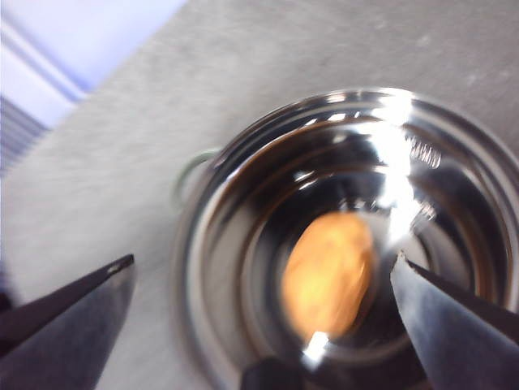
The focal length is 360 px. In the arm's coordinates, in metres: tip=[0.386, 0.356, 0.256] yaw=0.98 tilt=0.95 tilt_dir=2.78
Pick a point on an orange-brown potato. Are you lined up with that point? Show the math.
Orange-brown potato: pixel (327, 276)
Where the gripper would land, going straight down: (327, 337)
Offset right in the picture: about 0.007 m
Offset up in the picture: about 0.035 m
Picture right, in the arm's axes = (cos(yaw), sin(yaw)) = (cos(0.98), sin(0.98)) = (0.557, 0.830)
Picture up, in the arm's axes = (-sin(yaw), cos(yaw)) = (-0.830, 0.557)
Move = offset right * picture right + offset up * picture up = 0.007 * (0.557, 0.830) + 0.035 * (-0.830, 0.557) = (-0.025, 0.025) m
Goal = tip + move = (0.386, 0.356) + (-0.025, 0.025) = (0.361, 0.381) m
Distance to move = sqrt((-0.025)^2 + 0.025^2) = 0.035 m
Lined up (within 0.02 m)? 0.035 >= 0.02, so no
